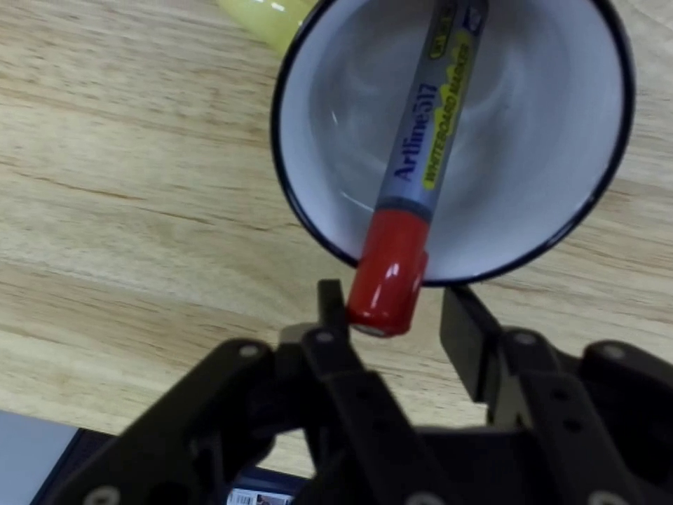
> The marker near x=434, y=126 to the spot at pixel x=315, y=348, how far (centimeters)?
8.1 cm
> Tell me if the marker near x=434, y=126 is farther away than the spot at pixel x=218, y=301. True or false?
false
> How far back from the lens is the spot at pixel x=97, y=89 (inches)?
9.0 in
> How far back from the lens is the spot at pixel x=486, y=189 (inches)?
7.5 in
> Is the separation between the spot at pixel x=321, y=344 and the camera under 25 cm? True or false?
true
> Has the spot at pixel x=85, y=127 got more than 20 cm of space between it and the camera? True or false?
true
